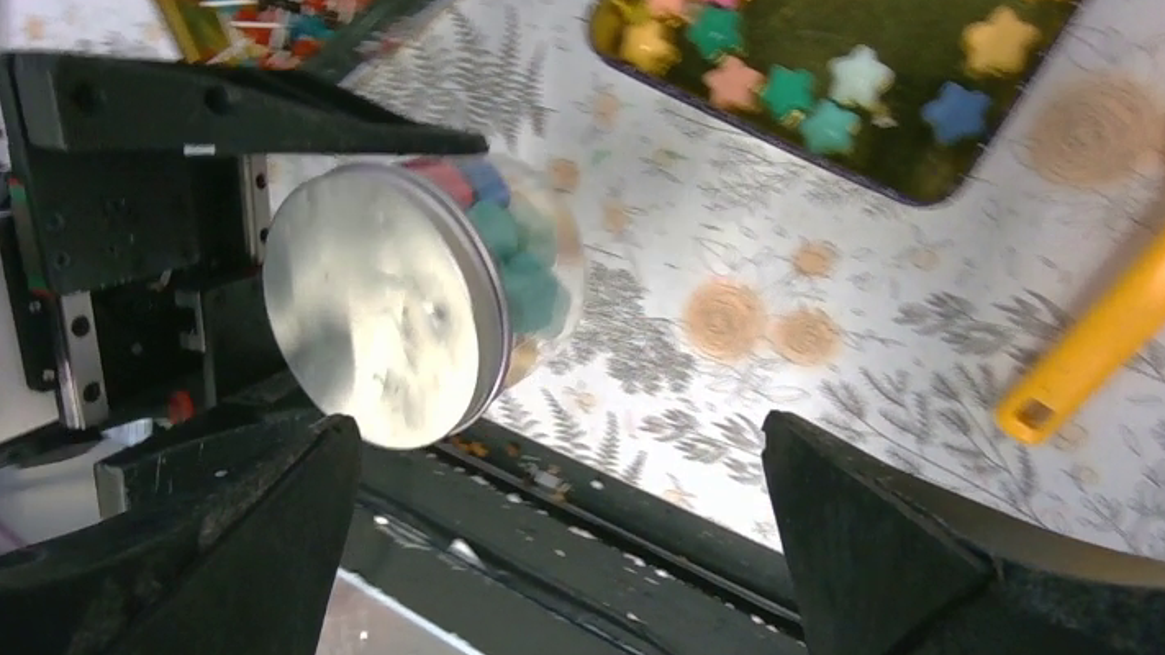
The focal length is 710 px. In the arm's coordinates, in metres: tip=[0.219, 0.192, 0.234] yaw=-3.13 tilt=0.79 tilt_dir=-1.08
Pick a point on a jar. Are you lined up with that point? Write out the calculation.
Jar: at (425, 259)
Going straight down, the gripper lands at: (758, 294)
Gap right in the picture ≈ -0.050 m
Gap up in the picture ≈ 0.032 m
Picture right, in the arm's axes = (cos(yaw), sin(yaw)) = (cos(-3.13), sin(-3.13)) = (-1.000, -0.012)
Picture up, in the arm's axes = (-sin(yaw), cos(yaw)) = (0.012, -1.000)
Move = gap right × picture right + gap up × picture up = -0.050 × (-1.000, -0.012) + 0.032 × (0.012, -1.000) = (0.050, -0.031) m
Target = tip + move = (0.219, 0.192) + (0.050, -0.031) = (0.269, 0.161) m
Length of the move = √(0.050² + (-0.031)²) = 0.059 m
Lined up (within 0.02 m)? 0.059 ≥ 0.02, so no
